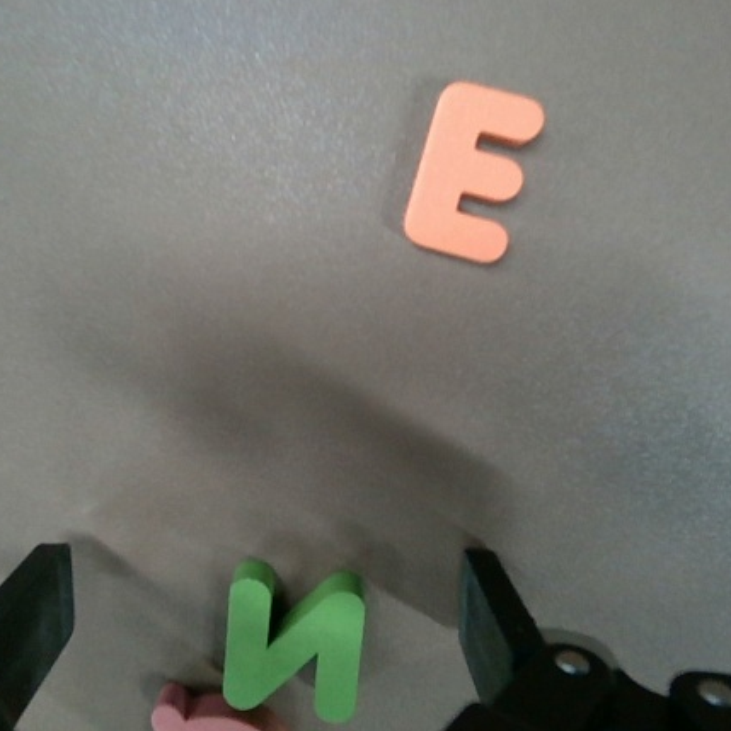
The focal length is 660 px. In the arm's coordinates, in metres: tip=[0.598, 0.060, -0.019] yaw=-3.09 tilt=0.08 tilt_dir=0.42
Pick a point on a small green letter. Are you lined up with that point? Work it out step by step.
Small green letter: pixel (321, 629)
Where the gripper would land: (267, 580)
Gap right in the image: about 0.015 m
Gap up in the image: about 0.000 m
Image right, in the arm's axes = (cos(yaw), sin(yaw)) = (cos(-3.09), sin(-3.09)) = (-0.999, -0.052)
Image up, in the arm's axes = (-sin(yaw), cos(yaw)) = (0.052, -0.999)
Move = gap right * image right + gap up * image up = 0.015 * (-0.999, -0.052) + 0.000 * (0.052, -0.999) = (-0.015, -0.001) m
New position = tip + move = (0.598, 0.060) + (-0.015, -0.001) = (0.583, 0.059) m
Length of the move = sqrt((-0.015)^2 + (-0.001)^2) = 0.015 m
Lined up (within 0.02 m)? 0.015 < 0.02, so yes
